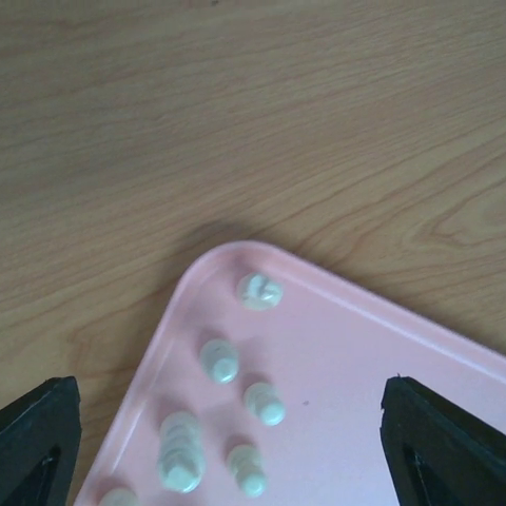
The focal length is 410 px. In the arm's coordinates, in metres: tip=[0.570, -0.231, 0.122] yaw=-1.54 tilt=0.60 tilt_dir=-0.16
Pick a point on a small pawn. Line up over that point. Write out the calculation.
Small pawn: at (244, 461)
Spot straight below the gripper: (211, 371)
Error right in the image ≈ 0.018 m
Error up in the image ≈ -0.043 m
Image right, in the arm's axes = (cos(yaw), sin(yaw)) = (cos(-1.54), sin(-1.54)) = (0.031, -1.000)
Image up, in the arm's axes = (-sin(yaw), cos(yaw)) = (1.000, 0.031)
Move = error right * image right + error up * image up = 0.018 * (0.031, -1.000) + (-0.043) * (1.000, 0.031) = (-0.042, -0.019) m
New position = tip + move = (0.570, -0.231) + (-0.042, -0.019) = (0.528, -0.250) m
Distance to move = sqrt((-0.042)^2 + (-0.019)^2) = 0.046 m
Already lined up (within 0.02 m)? 0.046 >= 0.02, so no
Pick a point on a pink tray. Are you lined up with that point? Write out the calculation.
Pink tray: at (334, 339)
Spot straight below the gripper: (211, 371)
Error right in the image ≈ 0.064 m
Error up in the image ≈ 0.009 m
Image right, in the arm's axes = (cos(yaw), sin(yaw)) = (cos(-1.54), sin(-1.54)) = (0.031, -1.000)
Image up, in the arm's axes = (-sin(yaw), cos(yaw)) = (1.000, 0.031)
Move = error right * image right + error up * image up = 0.064 * (0.031, -1.000) + 0.009 * (1.000, 0.031) = (0.011, -0.064) m
New position = tip + move = (0.570, -0.231) + (0.011, -0.064) = (0.581, -0.295) m
Distance to move = sqrt(0.011^2 + (-0.064)^2) = 0.065 m
Lined up (within 0.02 m)? 0.065 >= 0.02, so no
